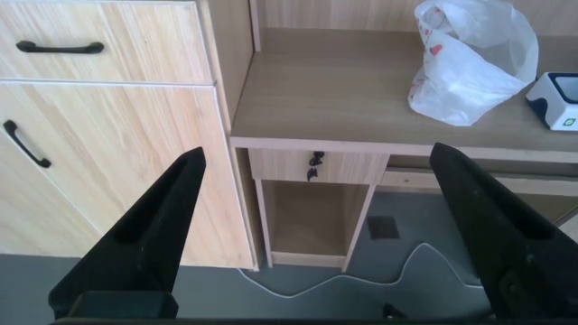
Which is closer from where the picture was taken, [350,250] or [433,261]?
[350,250]

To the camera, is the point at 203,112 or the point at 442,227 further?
the point at 442,227

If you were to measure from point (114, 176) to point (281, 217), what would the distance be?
0.584 metres

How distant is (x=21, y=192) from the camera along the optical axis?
74.2 centimetres

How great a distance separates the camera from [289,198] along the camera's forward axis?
114.1cm

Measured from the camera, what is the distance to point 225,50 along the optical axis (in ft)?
1.681

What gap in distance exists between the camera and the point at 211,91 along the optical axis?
0.498 meters

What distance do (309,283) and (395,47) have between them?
0.810 metres

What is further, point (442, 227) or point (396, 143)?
point (442, 227)

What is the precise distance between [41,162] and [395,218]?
44.95 inches

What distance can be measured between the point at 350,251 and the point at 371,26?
67.6cm

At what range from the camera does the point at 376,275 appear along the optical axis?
3.523 feet

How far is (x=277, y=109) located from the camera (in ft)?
2.048

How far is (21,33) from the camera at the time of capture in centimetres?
43.7

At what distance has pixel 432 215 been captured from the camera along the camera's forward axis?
1.216m

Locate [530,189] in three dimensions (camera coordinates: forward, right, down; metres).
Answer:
(0.651, 0.538, 0.044)

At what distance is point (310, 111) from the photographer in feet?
2.035

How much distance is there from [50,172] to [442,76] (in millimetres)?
853

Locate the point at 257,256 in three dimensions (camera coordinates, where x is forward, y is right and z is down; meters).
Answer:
(0.987, -0.099, 0.293)

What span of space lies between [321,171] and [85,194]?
0.580 meters

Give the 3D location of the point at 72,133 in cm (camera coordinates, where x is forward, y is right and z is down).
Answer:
(57.7, -42.0, -7.0)

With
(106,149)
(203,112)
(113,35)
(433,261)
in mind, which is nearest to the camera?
(113,35)

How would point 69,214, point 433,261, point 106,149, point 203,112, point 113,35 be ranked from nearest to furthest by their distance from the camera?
1. point 113,35
2. point 203,112
3. point 106,149
4. point 69,214
5. point 433,261
